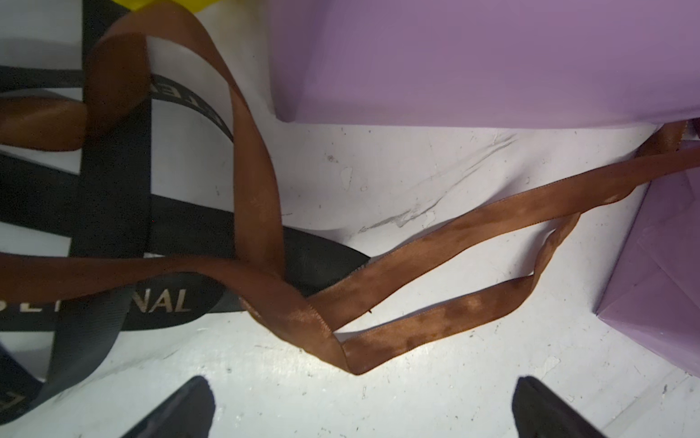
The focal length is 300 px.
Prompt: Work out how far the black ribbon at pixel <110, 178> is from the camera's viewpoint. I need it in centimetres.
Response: around 13.7 centimetres

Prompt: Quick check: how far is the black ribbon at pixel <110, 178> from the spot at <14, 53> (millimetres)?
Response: around 55 millimetres

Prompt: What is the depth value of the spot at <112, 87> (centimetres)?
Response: around 12.5 centimetres

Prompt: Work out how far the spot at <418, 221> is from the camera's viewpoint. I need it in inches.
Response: around 7.1 inches

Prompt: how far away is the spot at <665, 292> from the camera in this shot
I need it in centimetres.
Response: around 18.7 centimetres

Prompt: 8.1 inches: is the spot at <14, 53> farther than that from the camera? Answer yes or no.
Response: no

